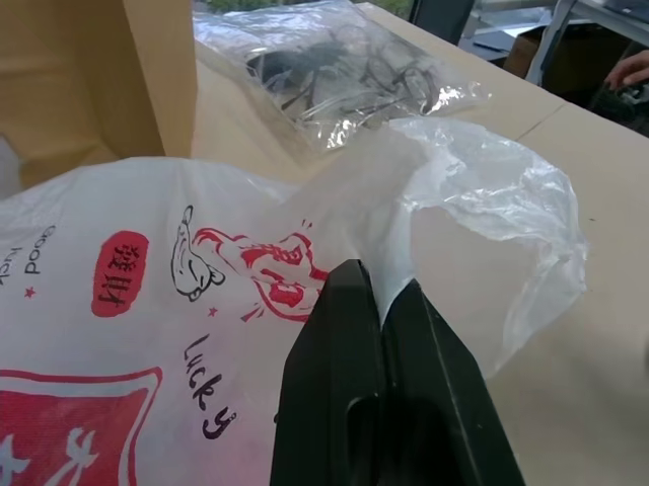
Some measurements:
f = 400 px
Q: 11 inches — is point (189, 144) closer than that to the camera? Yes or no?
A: no
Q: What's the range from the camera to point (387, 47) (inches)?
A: approx. 17.8 inches
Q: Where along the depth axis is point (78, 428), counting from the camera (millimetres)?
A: approx. 129 millimetres
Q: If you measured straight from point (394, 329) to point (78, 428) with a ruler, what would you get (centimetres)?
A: approx. 12.1 centimetres
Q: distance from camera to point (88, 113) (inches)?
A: approx. 8.9 inches
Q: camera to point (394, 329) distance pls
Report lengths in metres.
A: approx. 0.066 metres
